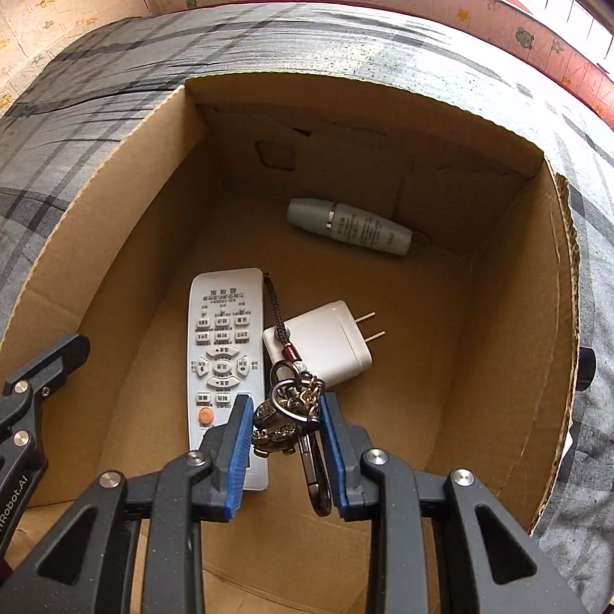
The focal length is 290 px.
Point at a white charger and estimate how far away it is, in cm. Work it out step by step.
Pixel: (329, 342)
Opposite edges: (323, 305), (355, 375)
Apparent span = √((355 - 323)² + (375 - 305)²) = 77 px
Real span ≈ 4.2 cm
Distance = focal length × real span / apparent span = 290 × 4.2 / 77 = 15.8 cm
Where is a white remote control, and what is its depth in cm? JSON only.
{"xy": [224, 346], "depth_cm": 16.5}
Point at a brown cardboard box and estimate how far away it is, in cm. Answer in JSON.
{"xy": [468, 380], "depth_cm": 14.0}
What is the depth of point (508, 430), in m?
0.08
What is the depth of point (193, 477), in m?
0.07
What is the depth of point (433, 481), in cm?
7.0
